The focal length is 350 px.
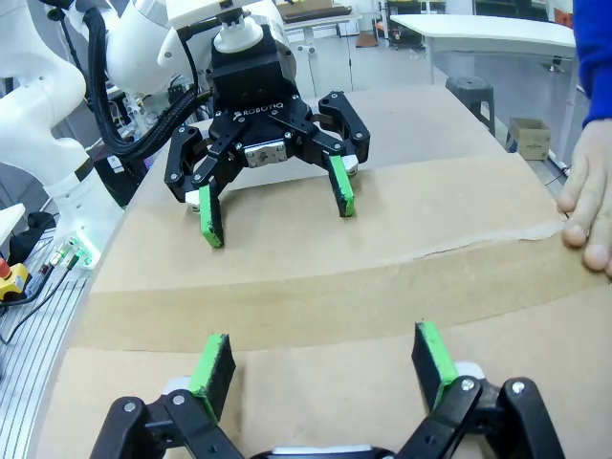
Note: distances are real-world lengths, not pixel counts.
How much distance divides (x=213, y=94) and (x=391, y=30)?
196.19 inches

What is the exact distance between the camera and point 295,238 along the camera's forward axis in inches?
9.02

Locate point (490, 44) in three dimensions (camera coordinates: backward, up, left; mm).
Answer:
(-1130, 790, -754)

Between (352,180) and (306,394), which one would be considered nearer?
(306,394)

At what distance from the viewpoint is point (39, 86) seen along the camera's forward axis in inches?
17.11

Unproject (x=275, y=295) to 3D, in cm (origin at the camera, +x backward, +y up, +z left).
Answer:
(-19.7, -3.4, 1.8)

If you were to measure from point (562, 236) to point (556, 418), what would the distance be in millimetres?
131

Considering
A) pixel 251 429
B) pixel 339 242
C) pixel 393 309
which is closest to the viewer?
pixel 251 429

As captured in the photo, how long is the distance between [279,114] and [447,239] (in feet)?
0.50

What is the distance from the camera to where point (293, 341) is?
0.17m

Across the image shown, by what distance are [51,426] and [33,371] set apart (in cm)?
49.8

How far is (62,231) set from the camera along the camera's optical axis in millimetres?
588

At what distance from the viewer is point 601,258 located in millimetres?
154

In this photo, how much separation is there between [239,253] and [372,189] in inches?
4.23

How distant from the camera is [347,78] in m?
3.38

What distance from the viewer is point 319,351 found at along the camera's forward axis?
16.5 cm

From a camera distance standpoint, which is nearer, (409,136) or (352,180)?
(352,180)

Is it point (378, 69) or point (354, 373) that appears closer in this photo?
point (354, 373)

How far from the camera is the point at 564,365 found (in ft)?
0.38

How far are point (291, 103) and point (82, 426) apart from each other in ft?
0.86

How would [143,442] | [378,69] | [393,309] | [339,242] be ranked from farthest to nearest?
1. [378,69]
2. [339,242]
3. [393,309]
4. [143,442]

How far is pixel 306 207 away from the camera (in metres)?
0.25

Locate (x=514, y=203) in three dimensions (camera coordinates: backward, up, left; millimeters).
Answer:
(-217, 24, -149)
